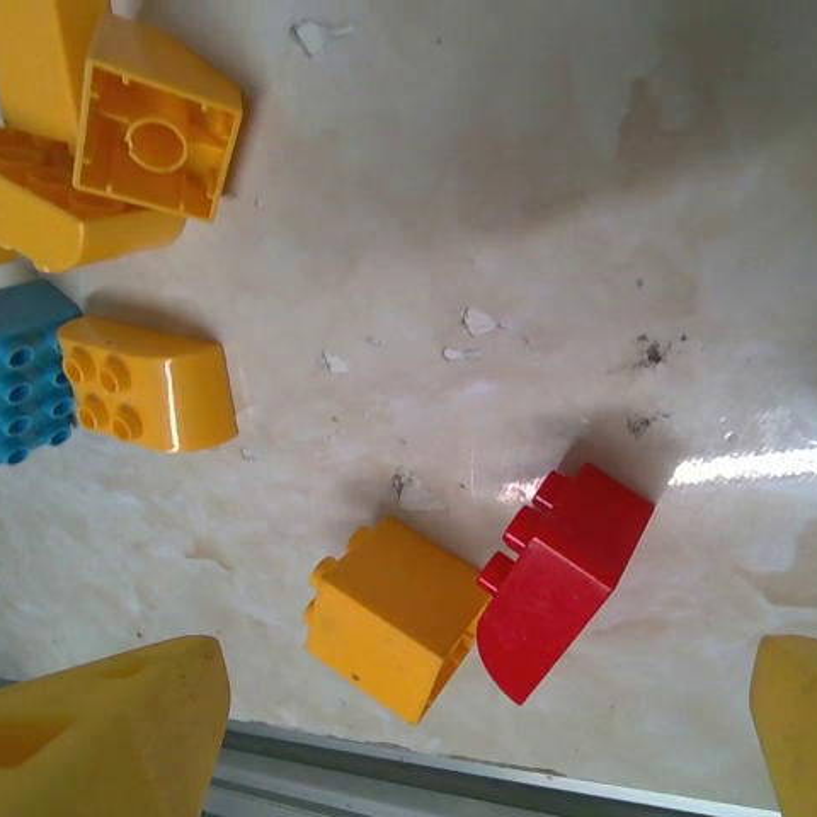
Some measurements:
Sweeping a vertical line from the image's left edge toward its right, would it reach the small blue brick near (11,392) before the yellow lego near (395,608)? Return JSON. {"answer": "yes"}
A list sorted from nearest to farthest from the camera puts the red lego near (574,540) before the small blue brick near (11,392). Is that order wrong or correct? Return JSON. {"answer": "correct"}
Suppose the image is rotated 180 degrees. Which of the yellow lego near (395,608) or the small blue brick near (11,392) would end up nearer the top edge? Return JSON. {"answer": "the yellow lego"}
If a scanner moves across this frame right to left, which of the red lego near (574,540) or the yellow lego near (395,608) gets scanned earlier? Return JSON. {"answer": "the red lego"}
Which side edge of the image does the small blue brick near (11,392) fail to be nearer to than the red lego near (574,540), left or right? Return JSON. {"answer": "right"}
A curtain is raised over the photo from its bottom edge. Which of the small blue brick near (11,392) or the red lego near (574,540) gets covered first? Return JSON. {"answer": "the red lego"}
